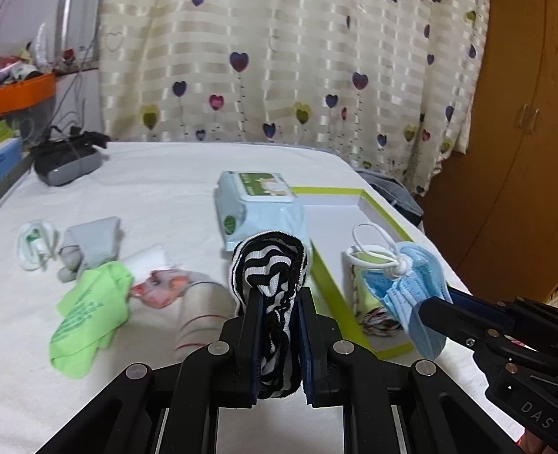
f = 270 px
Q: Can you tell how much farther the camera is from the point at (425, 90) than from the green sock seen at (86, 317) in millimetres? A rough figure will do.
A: About 656 millimetres.
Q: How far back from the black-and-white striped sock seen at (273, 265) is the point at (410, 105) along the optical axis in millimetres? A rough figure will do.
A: About 758 millimetres.
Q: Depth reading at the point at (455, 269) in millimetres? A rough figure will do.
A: About 970 millimetres.
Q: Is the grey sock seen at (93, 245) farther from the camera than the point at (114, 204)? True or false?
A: False.
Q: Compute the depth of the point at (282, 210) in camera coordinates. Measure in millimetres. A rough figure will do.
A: About 301 millimetres.
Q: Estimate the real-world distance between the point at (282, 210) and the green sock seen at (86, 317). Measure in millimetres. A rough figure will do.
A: About 233 millimetres.
